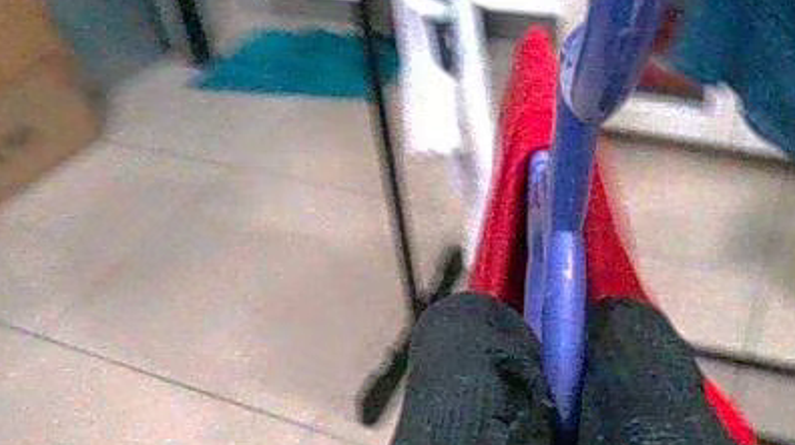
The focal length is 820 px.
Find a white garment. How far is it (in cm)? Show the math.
Position in the image: (444, 103)
Edges: (395, 30), (481, 21)
Span in the image = √((481 - 395)² + (30 - 21)²) = 86 px
Actual span ≈ 8.0 cm
Depth = focal length · actual span / span in the image = 820 · 8.0 / 86 = 76.3 cm
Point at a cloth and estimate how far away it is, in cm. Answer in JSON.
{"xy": [502, 279], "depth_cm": 12.5}
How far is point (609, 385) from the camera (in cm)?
7.4
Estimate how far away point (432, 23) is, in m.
0.713
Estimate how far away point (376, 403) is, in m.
1.056
